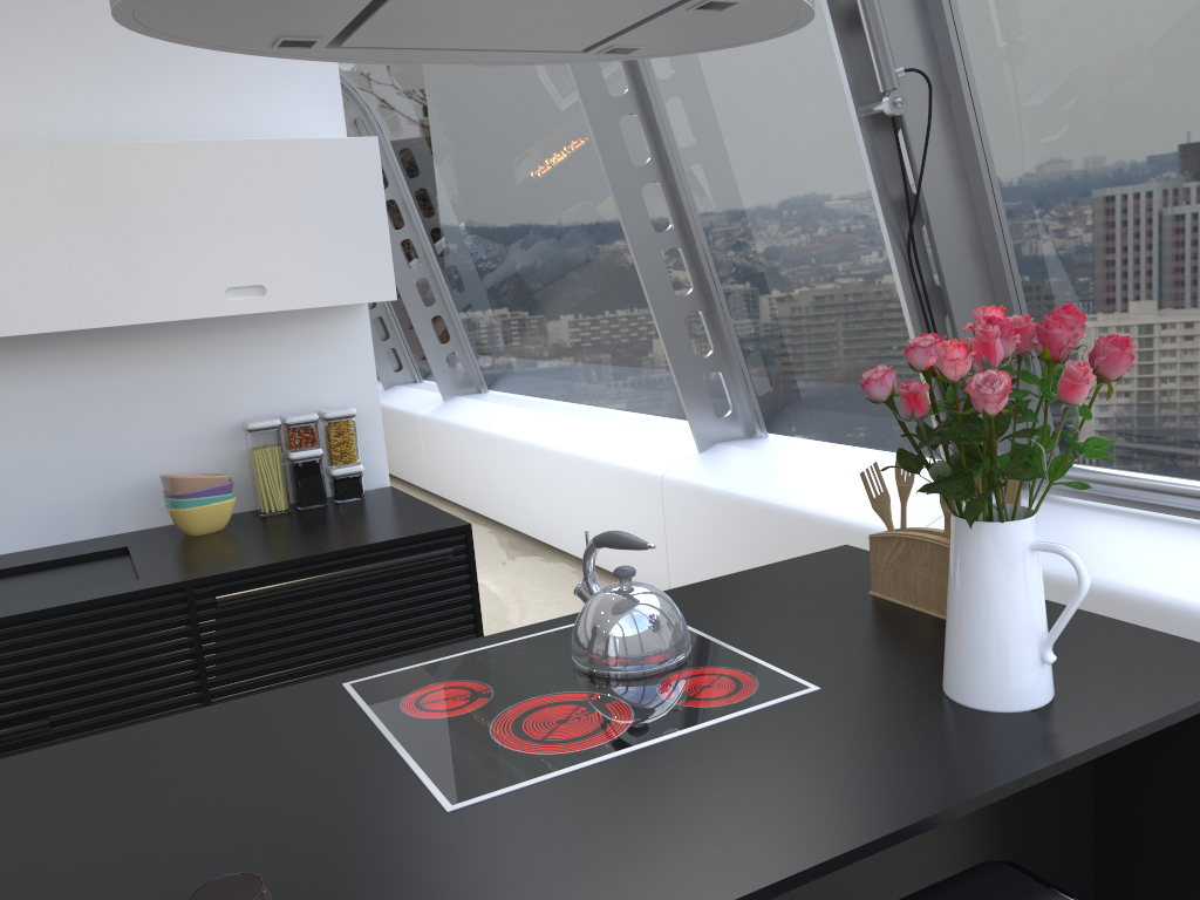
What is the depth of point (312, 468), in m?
3.459
